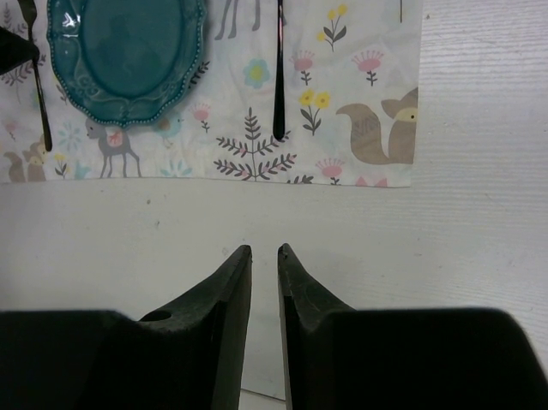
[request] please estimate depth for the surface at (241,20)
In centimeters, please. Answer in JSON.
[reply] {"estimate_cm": 30.9}
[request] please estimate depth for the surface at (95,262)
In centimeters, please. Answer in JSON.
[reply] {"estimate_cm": 43.0}
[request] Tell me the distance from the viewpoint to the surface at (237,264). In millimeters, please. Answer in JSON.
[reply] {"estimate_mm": 116}
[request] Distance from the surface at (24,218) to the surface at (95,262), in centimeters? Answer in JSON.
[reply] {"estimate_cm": 13.4}
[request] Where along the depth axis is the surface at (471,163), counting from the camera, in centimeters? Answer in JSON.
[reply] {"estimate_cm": 26.5}
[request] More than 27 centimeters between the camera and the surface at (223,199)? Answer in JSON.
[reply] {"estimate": true}
